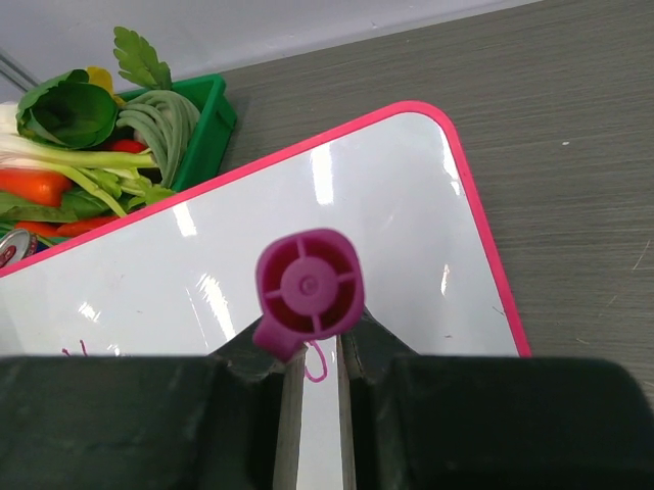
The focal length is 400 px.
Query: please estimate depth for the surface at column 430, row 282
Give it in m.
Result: 0.208
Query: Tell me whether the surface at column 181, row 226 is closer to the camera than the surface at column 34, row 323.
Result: yes
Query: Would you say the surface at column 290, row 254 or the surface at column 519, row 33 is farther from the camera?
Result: surface at column 519, row 33
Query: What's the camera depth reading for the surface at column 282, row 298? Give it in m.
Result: 0.067
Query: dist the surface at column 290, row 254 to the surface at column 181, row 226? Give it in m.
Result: 0.188
